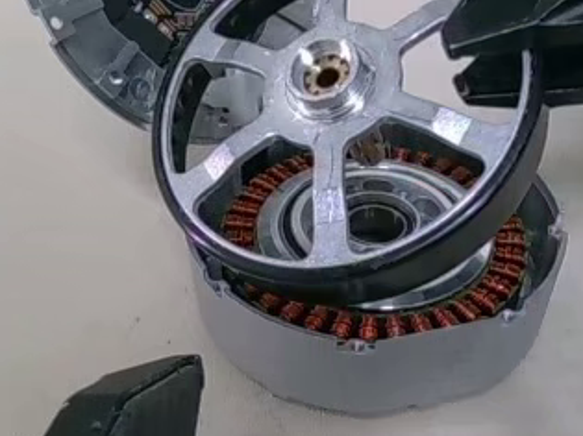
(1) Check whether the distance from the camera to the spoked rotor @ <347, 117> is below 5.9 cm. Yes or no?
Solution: No
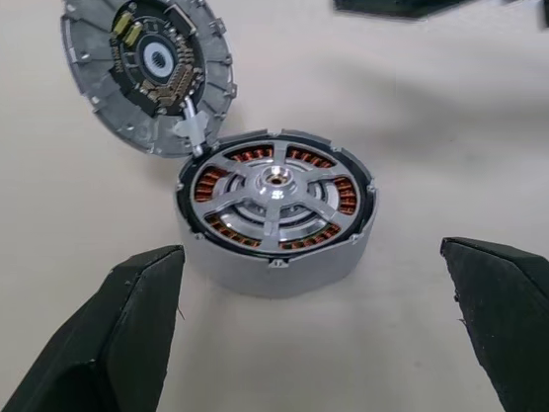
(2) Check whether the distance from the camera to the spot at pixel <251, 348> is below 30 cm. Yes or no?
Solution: Yes
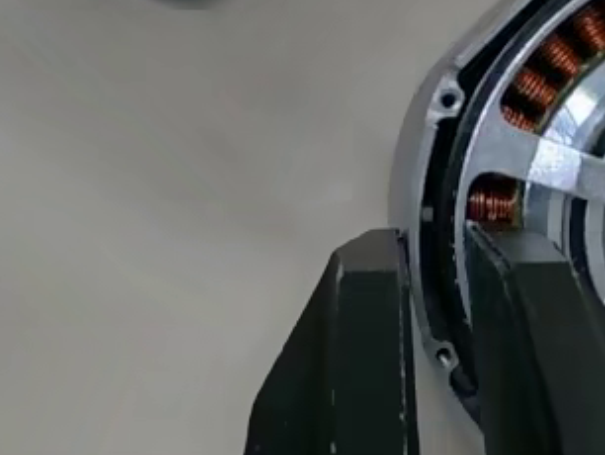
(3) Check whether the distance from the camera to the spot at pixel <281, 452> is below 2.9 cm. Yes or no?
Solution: No
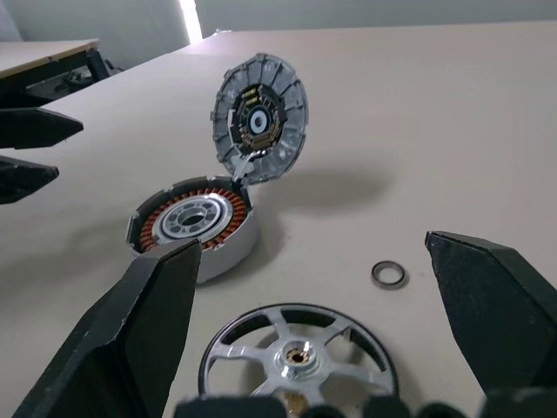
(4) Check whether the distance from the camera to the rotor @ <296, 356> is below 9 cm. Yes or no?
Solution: No
